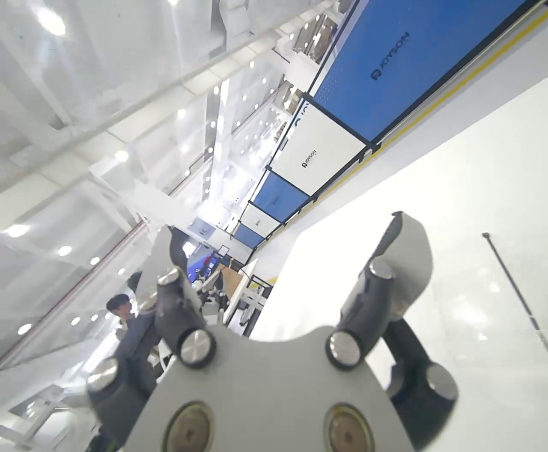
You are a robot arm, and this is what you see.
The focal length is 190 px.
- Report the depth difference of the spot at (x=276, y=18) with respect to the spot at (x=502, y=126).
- 13 feet.
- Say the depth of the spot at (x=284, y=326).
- 2 feet.
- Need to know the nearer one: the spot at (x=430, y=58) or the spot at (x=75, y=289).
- The spot at (x=430, y=58).
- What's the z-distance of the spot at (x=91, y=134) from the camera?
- 8 feet.
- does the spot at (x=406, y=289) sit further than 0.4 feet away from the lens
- Nope.
